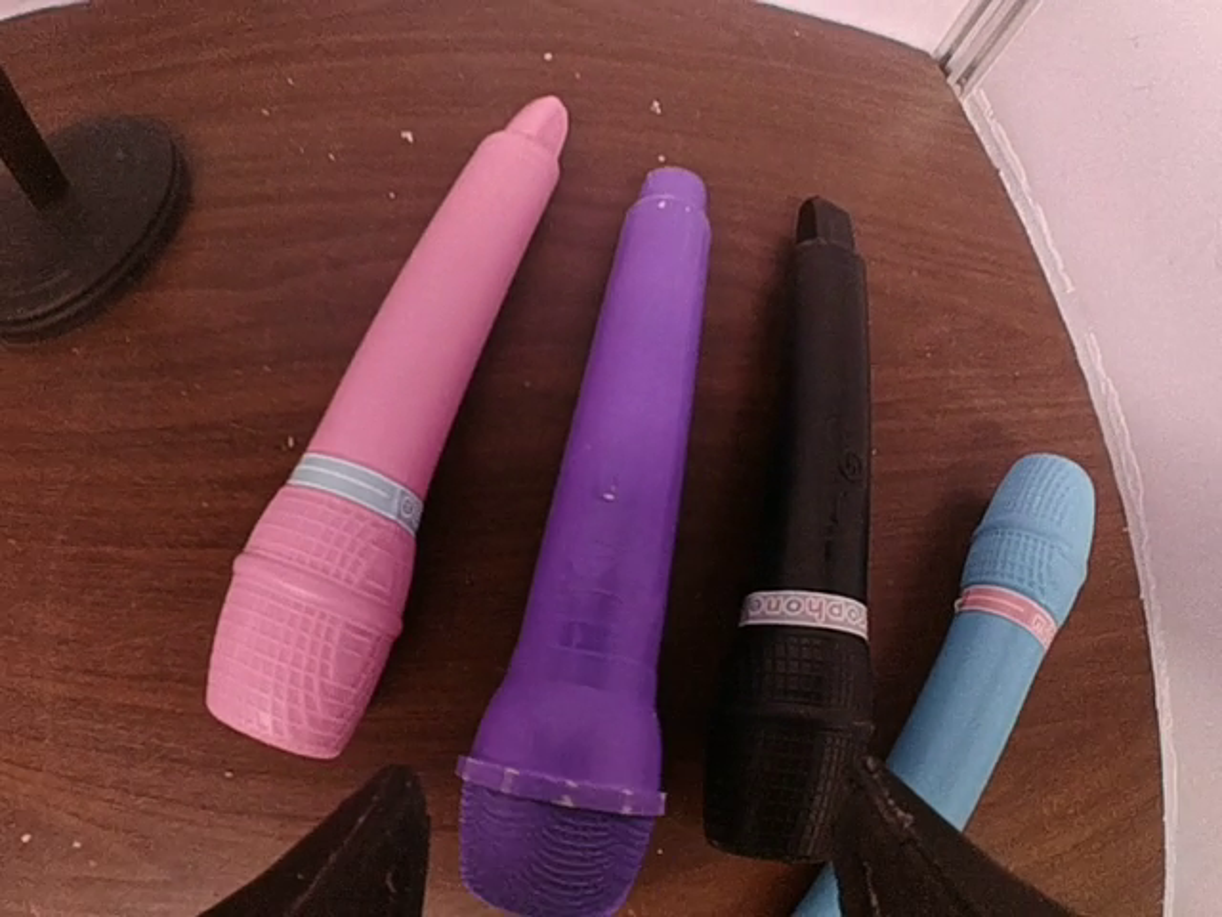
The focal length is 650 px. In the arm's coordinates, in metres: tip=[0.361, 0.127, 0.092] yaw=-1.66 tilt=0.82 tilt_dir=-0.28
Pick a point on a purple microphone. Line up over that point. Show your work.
Purple microphone: pixel (562, 768)
Spot straight below the gripper: (596, 777)
Offset right in the image ≈ -0.007 m
Offset up in the image ≈ 0.002 m
Image right, in the arm's axes = (cos(yaw), sin(yaw)) = (cos(-1.66), sin(-1.66)) = (-0.089, -0.996)
Image up, in the arm's axes = (-sin(yaw), cos(yaw)) = (0.996, -0.089)
Move = offset right · image right + offset up · image up = -0.007 · (-0.089, -0.996) + 0.002 · (0.996, -0.089) = (0.003, 0.007) m
Target = tip + move = (0.361, 0.127) + (0.003, 0.007) = (0.364, 0.134) m
Length of the move = √(0.003² + 0.007²) = 0.008 m
Lined up already (within 0.02 m)? 0.008 < 0.02, so yes
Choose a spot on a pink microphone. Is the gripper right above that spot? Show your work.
Pink microphone: pixel (312, 616)
Spot straight below the gripper: (596, 777)
Offset right in the image ≈ -0.062 m
Offset up in the image ≈ 0.033 m
Image right, in the arm's axes = (cos(yaw), sin(yaw)) = (cos(-1.66), sin(-1.66)) = (-0.089, -0.996)
Image up, in the arm's axes = (-sin(yaw), cos(yaw)) = (0.996, -0.089)
Move = offset right · image right + offset up · image up = -0.062 · (-0.089, -0.996) + 0.033 · (0.996, -0.089) = (0.038, 0.059) m
Target = tip + move = (0.361, 0.127) + (0.038, 0.059) = (0.399, 0.186) m
Length of the move = √(0.038² + 0.059²) = 0.070 m
Lined up (within 0.02 m)? 0.070 ≥ 0.02, so no
